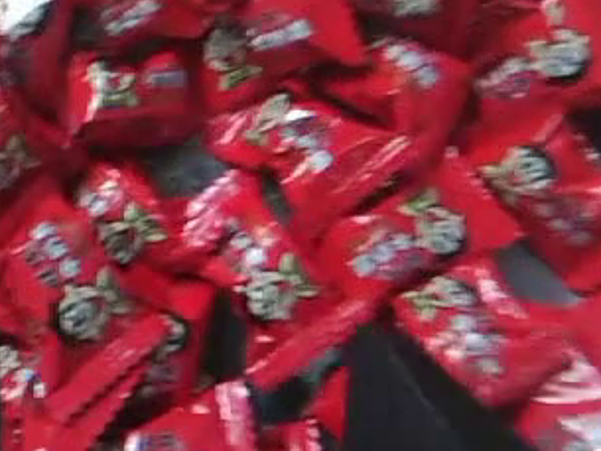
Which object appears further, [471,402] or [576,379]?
[576,379]

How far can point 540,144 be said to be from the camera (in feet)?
0.69

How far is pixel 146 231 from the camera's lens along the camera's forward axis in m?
0.20

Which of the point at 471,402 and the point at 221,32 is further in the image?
the point at 221,32

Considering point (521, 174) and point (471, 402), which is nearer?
point (471, 402)

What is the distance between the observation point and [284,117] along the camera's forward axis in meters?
0.21

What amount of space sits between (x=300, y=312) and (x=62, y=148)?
6.1 centimetres

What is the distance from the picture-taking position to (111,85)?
20.2 centimetres

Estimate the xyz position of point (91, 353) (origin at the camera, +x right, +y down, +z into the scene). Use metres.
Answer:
(-0.041, 0.025, 0.189)

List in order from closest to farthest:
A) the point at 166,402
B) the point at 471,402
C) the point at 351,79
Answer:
the point at 471,402 < the point at 166,402 < the point at 351,79

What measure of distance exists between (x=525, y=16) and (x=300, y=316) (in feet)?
0.26

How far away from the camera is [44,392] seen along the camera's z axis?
185mm

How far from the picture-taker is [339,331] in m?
0.21

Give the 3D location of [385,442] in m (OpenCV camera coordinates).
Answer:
(0.008, 0.022, 0.105)

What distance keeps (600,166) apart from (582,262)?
2.1 centimetres

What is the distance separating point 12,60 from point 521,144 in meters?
0.11

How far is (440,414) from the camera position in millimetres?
97

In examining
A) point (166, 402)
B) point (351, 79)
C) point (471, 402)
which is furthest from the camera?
point (351, 79)

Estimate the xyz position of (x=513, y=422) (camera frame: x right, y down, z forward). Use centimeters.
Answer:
(4.1, 3.8, 20.1)

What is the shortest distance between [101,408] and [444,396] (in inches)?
3.97

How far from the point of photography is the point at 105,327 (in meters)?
0.19

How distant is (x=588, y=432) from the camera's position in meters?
0.20

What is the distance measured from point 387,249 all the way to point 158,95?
58 millimetres
